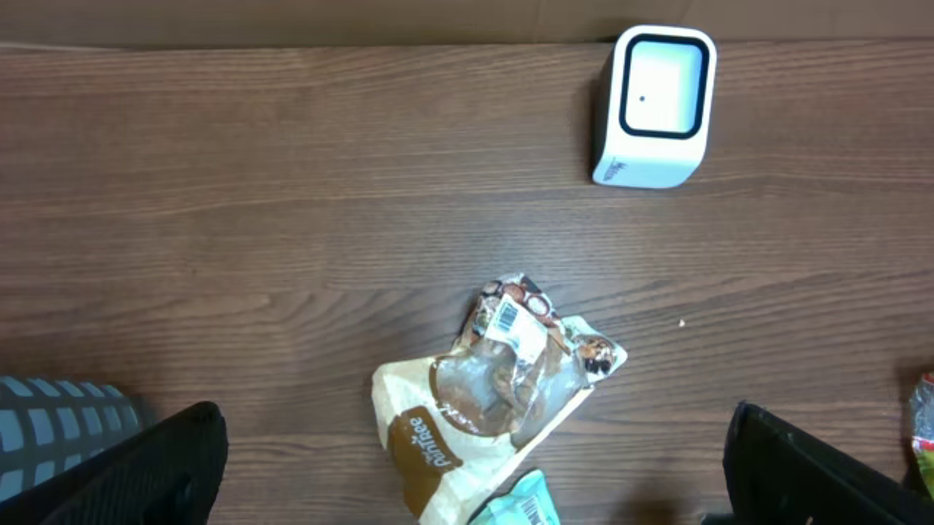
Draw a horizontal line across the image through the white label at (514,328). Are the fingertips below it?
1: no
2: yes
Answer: 2
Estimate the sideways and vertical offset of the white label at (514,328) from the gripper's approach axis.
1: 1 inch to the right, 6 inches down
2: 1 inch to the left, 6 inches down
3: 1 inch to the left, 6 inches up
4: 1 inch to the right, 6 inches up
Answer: 1
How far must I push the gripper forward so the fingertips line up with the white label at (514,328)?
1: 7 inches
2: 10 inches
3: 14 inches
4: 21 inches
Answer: 2
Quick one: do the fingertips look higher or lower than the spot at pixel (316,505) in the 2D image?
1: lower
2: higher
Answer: 2
